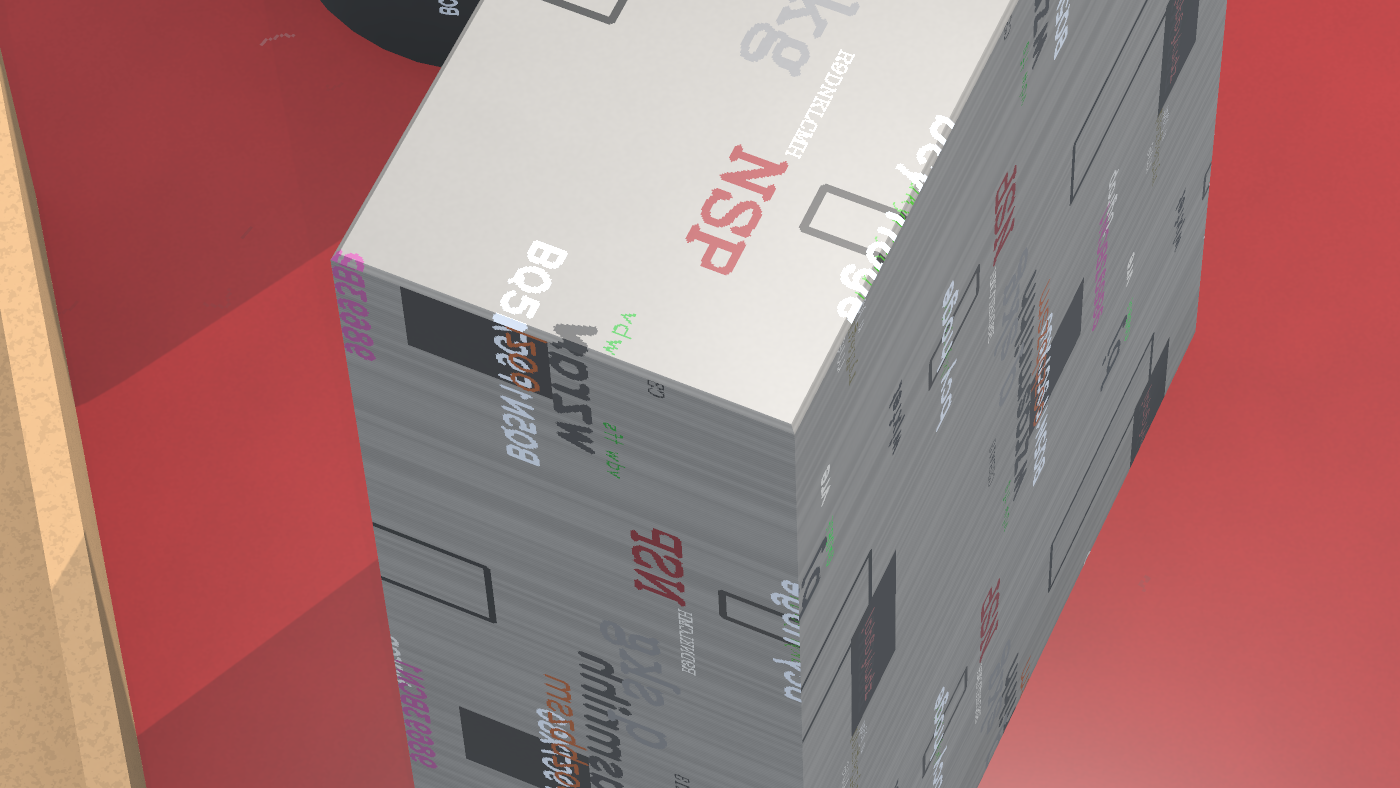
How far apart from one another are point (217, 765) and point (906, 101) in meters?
0.242

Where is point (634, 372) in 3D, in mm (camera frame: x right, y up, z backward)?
(-8, 3, -668)

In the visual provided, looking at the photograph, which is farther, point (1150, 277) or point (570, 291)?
point (1150, 277)

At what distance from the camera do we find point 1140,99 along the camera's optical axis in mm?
797

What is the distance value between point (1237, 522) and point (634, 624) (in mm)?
201

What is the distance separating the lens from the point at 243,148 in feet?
3.096

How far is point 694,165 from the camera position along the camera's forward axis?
0.682 metres

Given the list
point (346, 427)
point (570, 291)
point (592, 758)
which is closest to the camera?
point (570, 291)

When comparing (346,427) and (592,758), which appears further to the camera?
(346,427)

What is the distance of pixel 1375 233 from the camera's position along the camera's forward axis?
92.8cm

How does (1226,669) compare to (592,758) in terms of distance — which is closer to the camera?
(592,758)

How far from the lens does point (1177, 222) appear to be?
0.864 meters

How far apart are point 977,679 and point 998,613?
0.011 meters

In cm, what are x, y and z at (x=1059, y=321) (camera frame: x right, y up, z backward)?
(5.3, 1.1, -79.9)

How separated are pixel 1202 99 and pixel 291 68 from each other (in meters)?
0.184

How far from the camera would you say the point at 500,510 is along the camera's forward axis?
2.343ft

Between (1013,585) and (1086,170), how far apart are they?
0.088m

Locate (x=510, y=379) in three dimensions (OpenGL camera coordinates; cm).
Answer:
(-2.4, 0.2, -68.3)

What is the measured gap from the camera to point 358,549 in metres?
0.902

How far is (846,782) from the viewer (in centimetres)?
77.1

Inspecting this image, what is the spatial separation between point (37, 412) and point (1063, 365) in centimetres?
15.6

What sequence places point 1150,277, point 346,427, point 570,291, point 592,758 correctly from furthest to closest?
point 346,427 > point 1150,277 > point 592,758 > point 570,291

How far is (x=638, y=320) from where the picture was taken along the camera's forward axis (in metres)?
0.671
